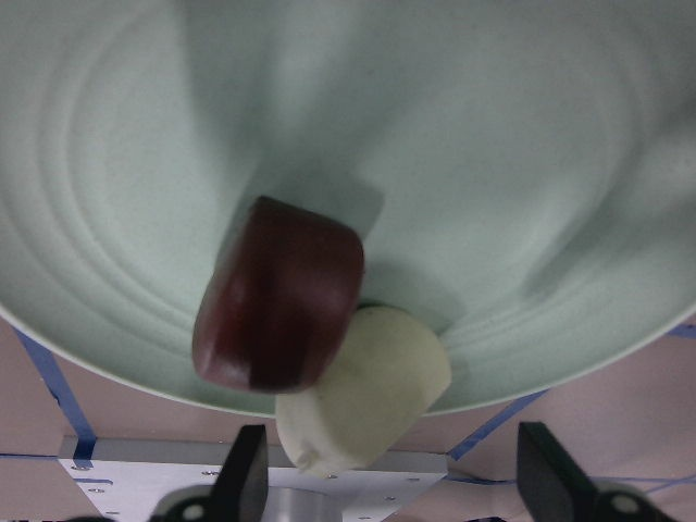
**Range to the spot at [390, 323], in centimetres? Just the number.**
17.5

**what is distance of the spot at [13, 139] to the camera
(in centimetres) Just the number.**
10.9

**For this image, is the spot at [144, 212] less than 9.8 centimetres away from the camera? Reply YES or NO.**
NO

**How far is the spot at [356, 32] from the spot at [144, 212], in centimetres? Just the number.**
7.8

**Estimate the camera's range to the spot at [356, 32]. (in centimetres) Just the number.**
10.0

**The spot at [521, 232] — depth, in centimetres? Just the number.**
15.1

